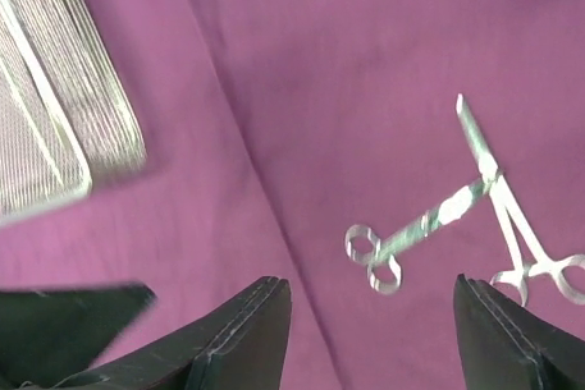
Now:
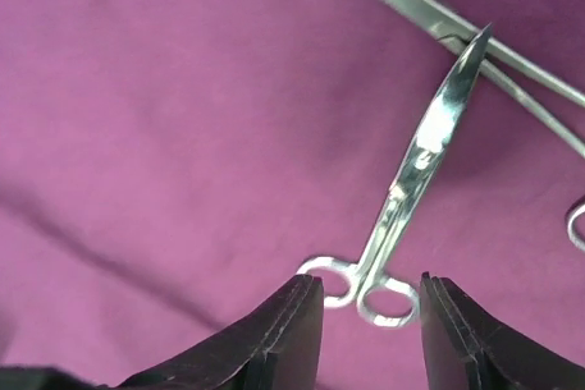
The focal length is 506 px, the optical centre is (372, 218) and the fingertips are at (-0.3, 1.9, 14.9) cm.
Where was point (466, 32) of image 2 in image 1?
[492, 177]
